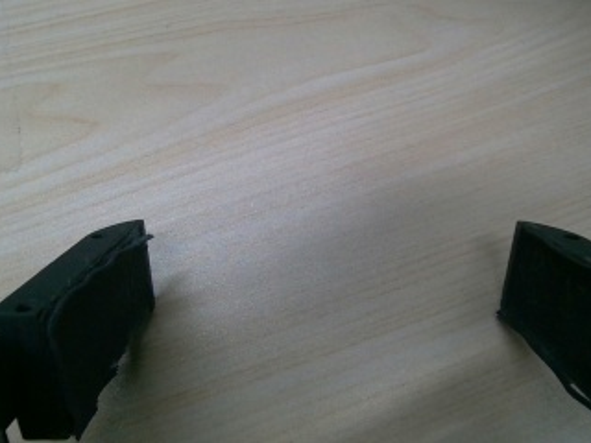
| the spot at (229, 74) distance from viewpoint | 14.0 cm. |
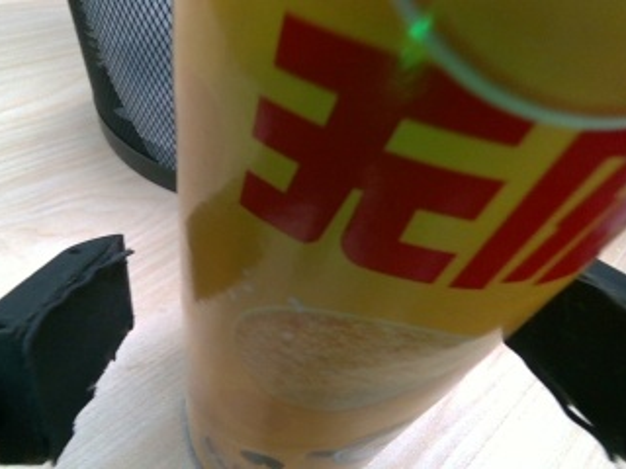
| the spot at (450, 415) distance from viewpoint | 17.6 cm. |
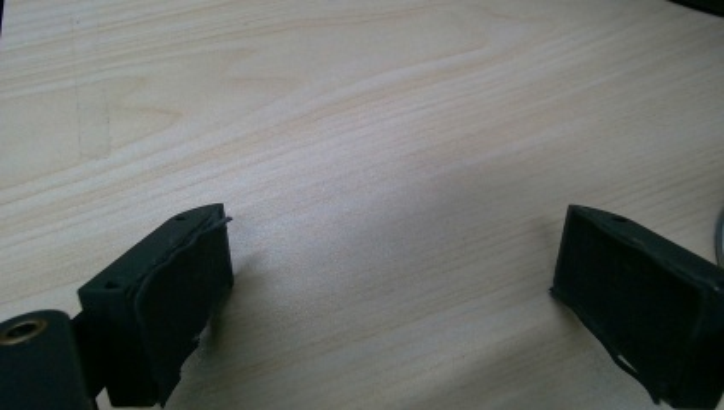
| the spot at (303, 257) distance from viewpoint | 10.8 cm. |
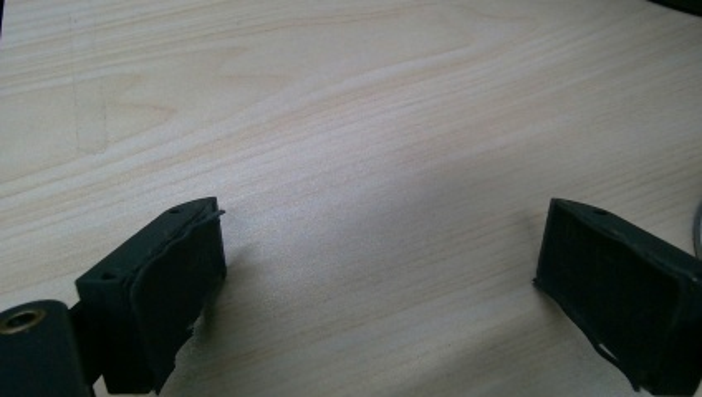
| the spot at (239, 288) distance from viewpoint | 10.3 cm. |
